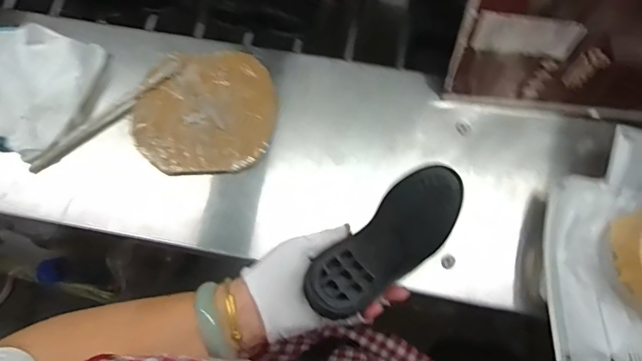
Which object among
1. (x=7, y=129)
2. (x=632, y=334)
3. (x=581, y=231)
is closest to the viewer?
(x=632, y=334)

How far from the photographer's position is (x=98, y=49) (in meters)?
0.514

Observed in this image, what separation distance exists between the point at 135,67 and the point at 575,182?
499 mm

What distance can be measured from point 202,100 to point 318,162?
0.144 metres

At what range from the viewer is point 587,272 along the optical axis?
40.4 centimetres

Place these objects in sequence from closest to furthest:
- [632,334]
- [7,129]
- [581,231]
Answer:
1. [632,334]
2. [581,231]
3. [7,129]

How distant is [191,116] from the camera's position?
486 mm

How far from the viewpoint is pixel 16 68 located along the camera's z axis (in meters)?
0.485

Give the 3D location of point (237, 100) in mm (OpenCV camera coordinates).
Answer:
(-92, -88, 496)

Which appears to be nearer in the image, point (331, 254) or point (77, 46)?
point (331, 254)

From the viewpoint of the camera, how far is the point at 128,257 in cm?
79.4

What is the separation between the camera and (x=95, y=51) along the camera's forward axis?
511 millimetres

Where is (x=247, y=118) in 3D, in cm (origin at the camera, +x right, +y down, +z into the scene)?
(-8.1, -6.8, 49.0)

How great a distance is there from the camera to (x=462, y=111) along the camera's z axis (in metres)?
0.501

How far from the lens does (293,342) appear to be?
0.519m

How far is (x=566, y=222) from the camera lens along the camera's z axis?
0.417m

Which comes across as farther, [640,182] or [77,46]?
[77,46]

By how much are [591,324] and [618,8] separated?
25.8 centimetres

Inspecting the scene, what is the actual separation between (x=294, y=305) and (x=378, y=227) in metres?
0.107

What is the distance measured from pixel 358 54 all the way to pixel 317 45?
2.05 inches

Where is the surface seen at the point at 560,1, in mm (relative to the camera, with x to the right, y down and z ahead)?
(183, -137, 344)

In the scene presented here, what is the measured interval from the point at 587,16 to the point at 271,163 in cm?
31.5
